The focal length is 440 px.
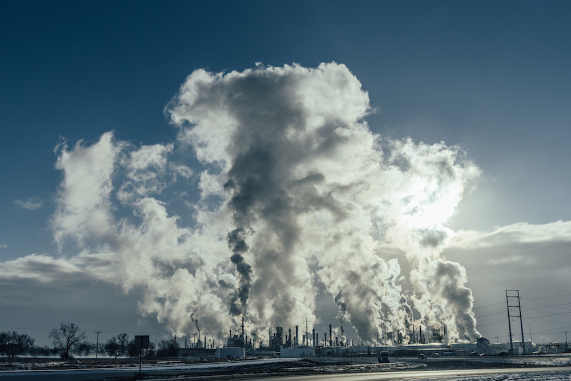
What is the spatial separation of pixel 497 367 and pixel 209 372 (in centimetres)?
3727

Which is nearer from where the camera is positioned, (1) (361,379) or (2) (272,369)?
(1) (361,379)

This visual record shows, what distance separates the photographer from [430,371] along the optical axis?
4994 cm

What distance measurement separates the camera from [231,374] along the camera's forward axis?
4872 centimetres

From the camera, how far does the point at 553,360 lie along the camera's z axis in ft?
236

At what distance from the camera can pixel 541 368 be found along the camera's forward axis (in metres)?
52.1

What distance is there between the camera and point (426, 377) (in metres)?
39.4

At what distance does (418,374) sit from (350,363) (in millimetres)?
36127

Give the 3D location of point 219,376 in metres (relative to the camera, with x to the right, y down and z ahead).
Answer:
(-6.84, 19.25, 45.34)

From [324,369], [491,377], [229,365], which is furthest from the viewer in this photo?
[229,365]

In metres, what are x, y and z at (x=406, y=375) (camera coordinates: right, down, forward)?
(11.77, 18.03, 42.59)

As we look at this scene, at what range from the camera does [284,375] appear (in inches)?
1735

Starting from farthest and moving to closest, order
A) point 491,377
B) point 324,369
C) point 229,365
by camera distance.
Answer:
point 229,365
point 324,369
point 491,377

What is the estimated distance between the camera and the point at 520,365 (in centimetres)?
5959

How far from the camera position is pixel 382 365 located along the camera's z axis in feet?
230

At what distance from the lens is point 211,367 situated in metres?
71.6

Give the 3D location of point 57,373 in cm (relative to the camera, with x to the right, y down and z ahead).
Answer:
(-3059, 2464, 5875)

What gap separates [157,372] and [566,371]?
4565 cm

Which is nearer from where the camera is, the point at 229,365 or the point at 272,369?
the point at 272,369

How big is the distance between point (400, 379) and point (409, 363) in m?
46.1

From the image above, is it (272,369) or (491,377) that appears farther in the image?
(272,369)

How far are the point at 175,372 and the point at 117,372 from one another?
33.9ft

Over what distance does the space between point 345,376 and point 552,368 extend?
2574cm
